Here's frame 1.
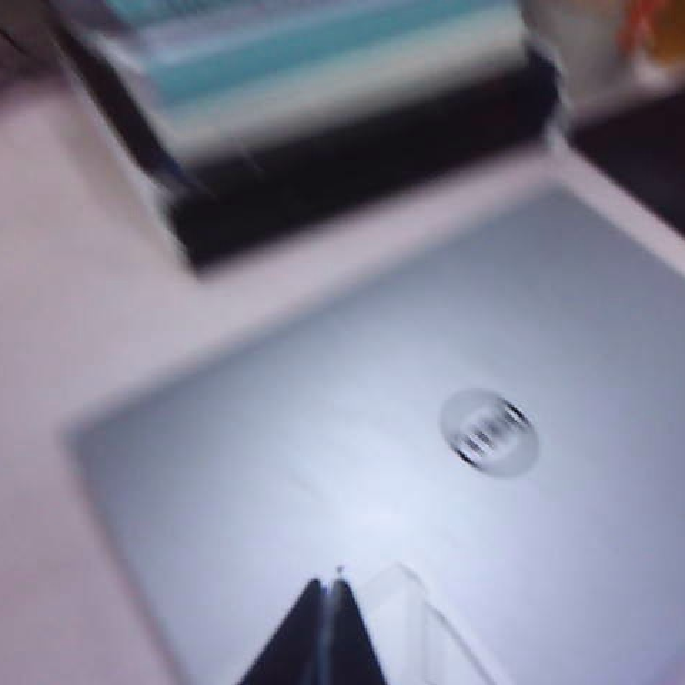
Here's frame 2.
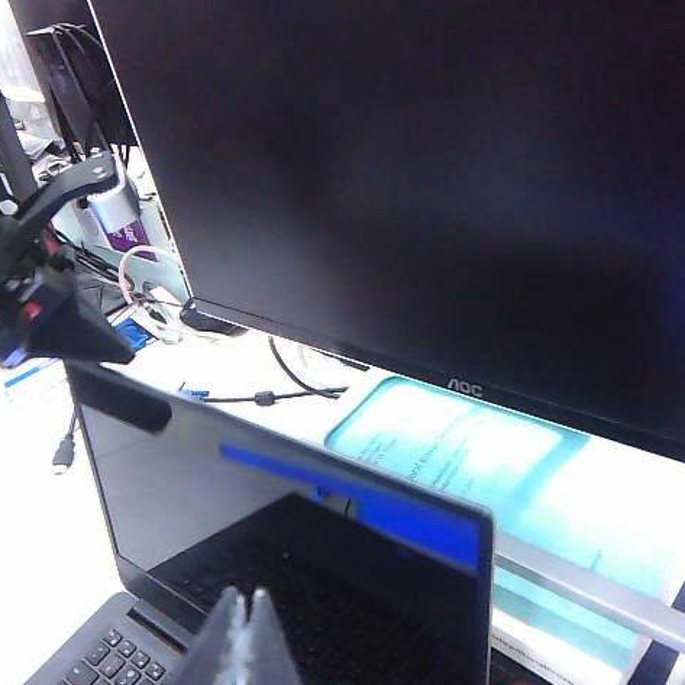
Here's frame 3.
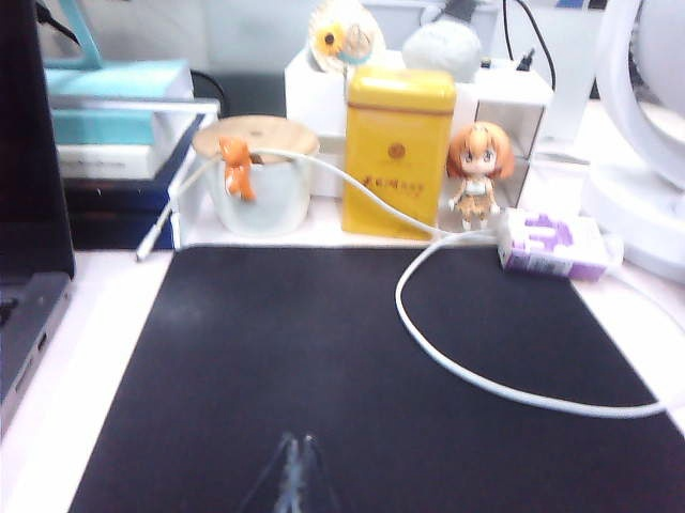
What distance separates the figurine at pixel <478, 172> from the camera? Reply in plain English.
Its depth is about 42.0 cm.
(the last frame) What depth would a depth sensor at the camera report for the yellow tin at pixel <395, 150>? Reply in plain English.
Its depth is about 39.6 cm.
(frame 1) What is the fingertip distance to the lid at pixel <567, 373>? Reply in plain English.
About 24.3 cm straight-line.
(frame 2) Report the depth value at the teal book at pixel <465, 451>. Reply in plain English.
It's 48.3 cm away.
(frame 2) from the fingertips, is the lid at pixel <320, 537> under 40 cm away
yes
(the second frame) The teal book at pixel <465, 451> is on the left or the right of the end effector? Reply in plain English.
Right.
